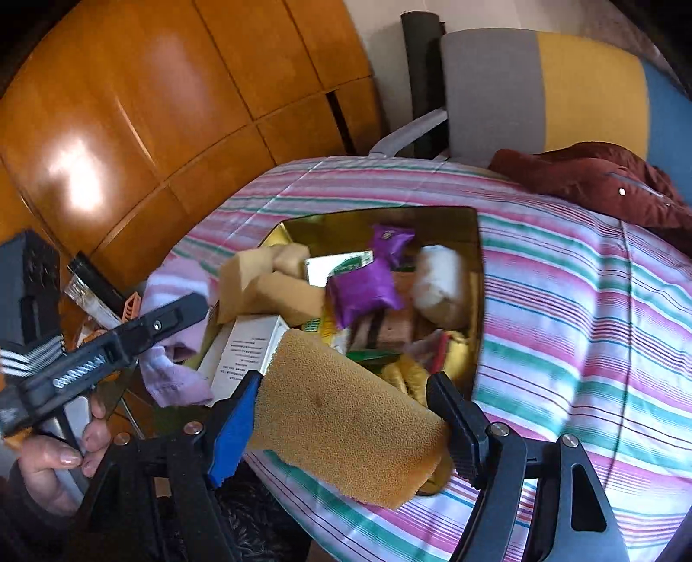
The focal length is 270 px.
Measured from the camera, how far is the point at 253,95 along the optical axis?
0.699 m

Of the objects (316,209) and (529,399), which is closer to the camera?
(529,399)

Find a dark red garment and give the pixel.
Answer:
[597, 177]

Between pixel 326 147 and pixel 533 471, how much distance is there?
1230 mm

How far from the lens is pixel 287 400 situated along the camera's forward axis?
0.098 meters

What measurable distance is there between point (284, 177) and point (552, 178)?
615mm

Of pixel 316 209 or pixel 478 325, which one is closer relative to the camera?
pixel 478 325

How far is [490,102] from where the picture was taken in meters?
0.601

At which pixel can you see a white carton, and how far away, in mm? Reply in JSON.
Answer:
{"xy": [246, 350], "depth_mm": 220}

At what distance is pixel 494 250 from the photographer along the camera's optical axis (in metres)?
0.268

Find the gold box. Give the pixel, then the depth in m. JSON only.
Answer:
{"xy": [474, 267], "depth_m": 0.222}

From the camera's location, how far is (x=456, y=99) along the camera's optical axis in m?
0.680

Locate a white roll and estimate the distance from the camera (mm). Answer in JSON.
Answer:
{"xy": [437, 280], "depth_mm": 212}

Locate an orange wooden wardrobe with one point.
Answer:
(152, 107)

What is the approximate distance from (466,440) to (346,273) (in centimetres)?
19.3

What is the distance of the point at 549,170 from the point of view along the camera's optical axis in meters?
0.254

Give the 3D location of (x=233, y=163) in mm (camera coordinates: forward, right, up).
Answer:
(777, -386, 485)

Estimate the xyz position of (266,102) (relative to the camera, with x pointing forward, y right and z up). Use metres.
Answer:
(0.749, -0.290, 0.743)

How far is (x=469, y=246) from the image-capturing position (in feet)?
0.928

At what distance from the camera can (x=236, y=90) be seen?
646mm

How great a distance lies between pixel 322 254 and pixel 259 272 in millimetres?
119

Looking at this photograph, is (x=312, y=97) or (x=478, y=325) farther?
(x=312, y=97)

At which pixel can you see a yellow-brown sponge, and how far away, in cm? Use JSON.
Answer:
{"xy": [347, 414], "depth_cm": 9.1}
